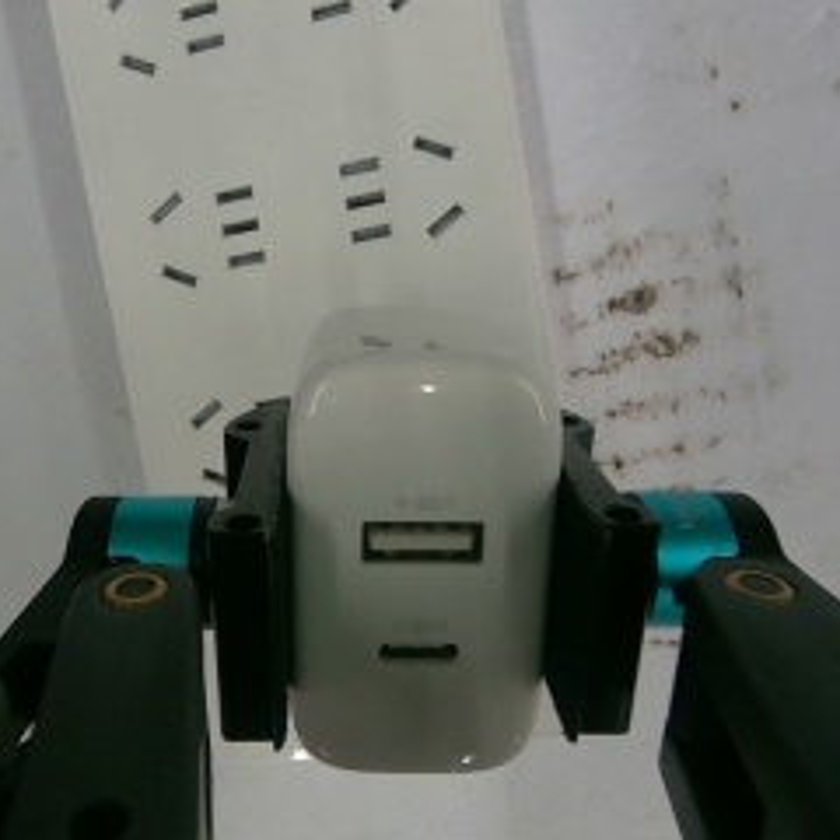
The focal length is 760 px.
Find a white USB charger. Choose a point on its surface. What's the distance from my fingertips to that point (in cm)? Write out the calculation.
Where the fingertips would meet: pixel (380, 477), depth ≈ 11.2 cm
White USB charger: pixel (421, 565), depth ≈ 8.8 cm
Ahead = object depth − fingertip depth = 8.8 − 11.2 = -2.4 cm
Right of the fingertips ≈ 0.3 cm
Down from the fingertips ≈ 0.8 cm
Total distance = √(ahead² + right² + down²) = √((-2.4)² + 0.3² + 0.8²) = 2.5 cm
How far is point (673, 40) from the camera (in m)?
0.16
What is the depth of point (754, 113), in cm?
15.7
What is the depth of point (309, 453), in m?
0.09
